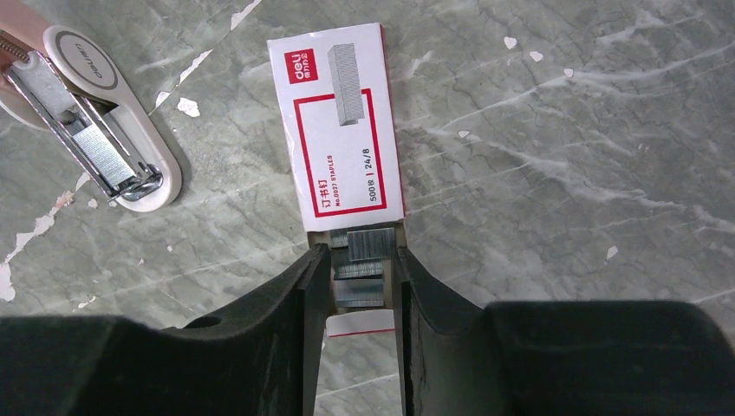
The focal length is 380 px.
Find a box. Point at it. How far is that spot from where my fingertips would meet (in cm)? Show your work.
Where the fingertips would meet: pixel (359, 253), depth ≈ 14.9 cm
Box: pixel (328, 64), depth ≈ 12.3 cm
Ahead = object depth - fingertip depth = 12.3 - 14.9 = -2.6 cm
Right of the fingertips ≈ -0.9 cm
Down from the fingertips ≈ -6.5 cm
Distance = √(ahead² + right² + down²) = √((-2.6)² + (-0.9)² + (-6.5)²) = 7.1 cm
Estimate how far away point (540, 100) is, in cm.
13.8
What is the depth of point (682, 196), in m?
0.146
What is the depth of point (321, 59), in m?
0.123
